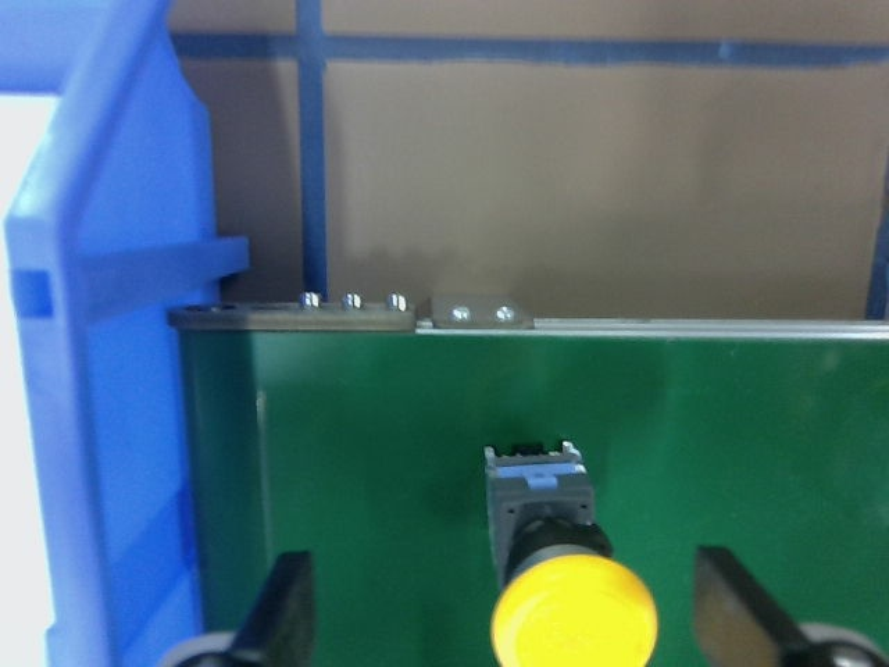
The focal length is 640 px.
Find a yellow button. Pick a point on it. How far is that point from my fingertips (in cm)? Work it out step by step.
Where the fingertips would meet: pixel (498, 567), depth ~ 16.0 cm
Yellow button: pixel (578, 610), depth ~ 14.9 cm
Ahead = object depth - fingertip depth = 14.9 - 16.0 = -1.1 cm
Right of the fingertips ~ 1.8 cm
Down from the fingertips ~ 0.6 cm
Distance = sqrt(ahead**2 + right**2 + down**2) = sqrt((-1.1)**2 + 1.8**2 + 0.6**2) = 2.2 cm
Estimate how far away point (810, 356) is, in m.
0.212
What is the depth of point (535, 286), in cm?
27.8
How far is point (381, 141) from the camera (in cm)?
26.6
